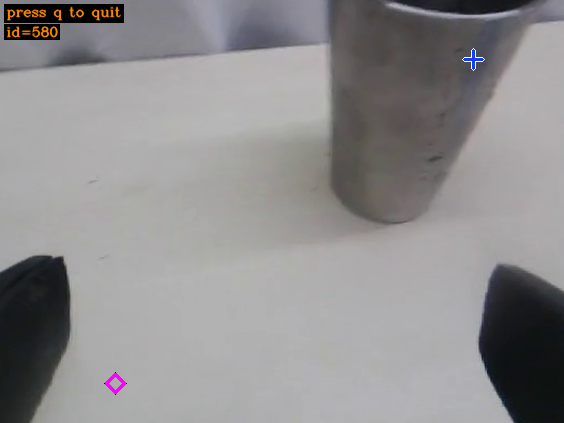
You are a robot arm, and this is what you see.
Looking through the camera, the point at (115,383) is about 24.5 centimetres away.
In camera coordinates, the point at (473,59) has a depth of 19.0 centimetres.
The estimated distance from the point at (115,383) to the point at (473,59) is 20.5 centimetres.
